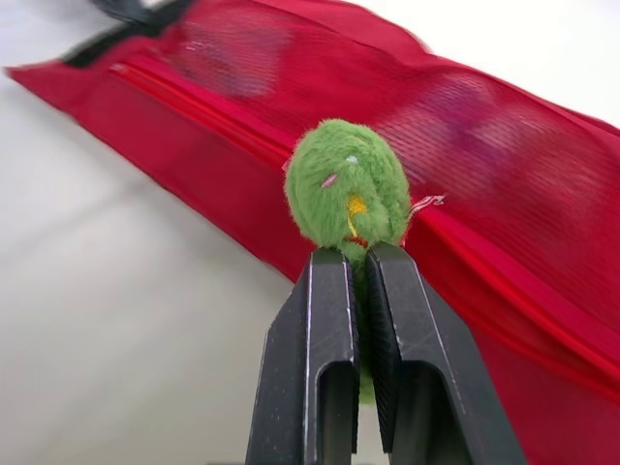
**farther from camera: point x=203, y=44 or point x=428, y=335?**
I'd go with point x=203, y=44.

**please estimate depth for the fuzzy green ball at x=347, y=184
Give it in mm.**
The depth is 92 millimeters.

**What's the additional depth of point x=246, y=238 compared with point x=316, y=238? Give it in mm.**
Close to 69 millimeters.

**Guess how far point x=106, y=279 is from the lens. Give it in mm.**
The camera is 149 millimeters from point x=106, y=279.

